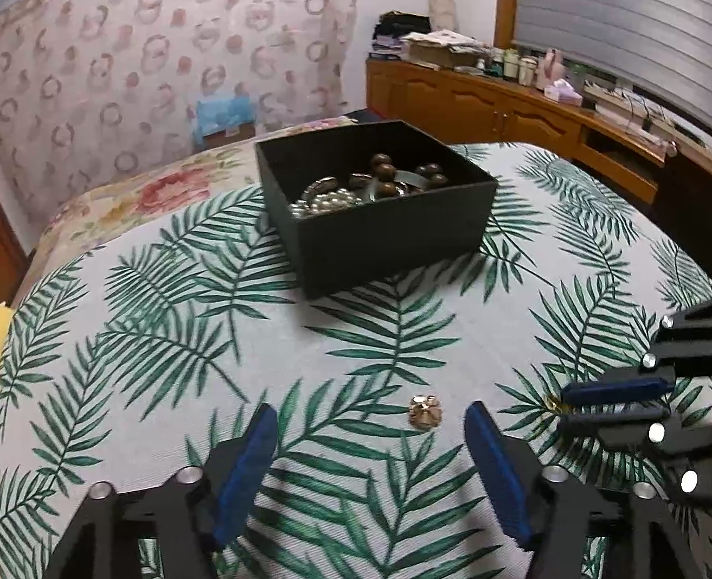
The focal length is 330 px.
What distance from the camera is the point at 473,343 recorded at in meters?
0.170

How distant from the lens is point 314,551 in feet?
0.326

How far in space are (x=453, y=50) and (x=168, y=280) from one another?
173.1 cm

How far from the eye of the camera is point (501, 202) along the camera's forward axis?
0.916 feet

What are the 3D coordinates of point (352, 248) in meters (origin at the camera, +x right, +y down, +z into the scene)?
(-0.002, -0.022, 0.177)

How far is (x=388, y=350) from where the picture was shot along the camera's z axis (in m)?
0.168

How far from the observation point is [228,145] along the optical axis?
120.4 centimetres

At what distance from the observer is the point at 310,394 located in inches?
5.94

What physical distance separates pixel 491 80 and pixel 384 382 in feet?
5.509

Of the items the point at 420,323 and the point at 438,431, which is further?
the point at 420,323

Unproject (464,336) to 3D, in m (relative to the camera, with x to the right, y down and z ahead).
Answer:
(0.059, 0.025, 0.174)

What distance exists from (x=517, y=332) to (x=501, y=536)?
11.3cm

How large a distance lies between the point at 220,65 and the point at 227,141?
52.5cm

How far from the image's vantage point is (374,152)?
0.272 meters

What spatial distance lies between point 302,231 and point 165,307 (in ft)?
0.365

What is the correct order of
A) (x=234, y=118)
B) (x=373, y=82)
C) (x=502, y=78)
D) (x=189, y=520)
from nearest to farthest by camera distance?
(x=189, y=520)
(x=502, y=78)
(x=234, y=118)
(x=373, y=82)

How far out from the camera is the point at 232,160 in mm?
1093

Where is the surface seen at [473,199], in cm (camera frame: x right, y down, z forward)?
(6.9, -5.5, 18.7)

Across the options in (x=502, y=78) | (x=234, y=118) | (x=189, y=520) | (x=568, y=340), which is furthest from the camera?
(x=234, y=118)

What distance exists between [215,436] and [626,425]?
0.611 ft

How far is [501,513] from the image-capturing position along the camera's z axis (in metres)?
0.068

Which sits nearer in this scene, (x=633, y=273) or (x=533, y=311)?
(x=533, y=311)

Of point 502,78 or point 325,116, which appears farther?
point 325,116
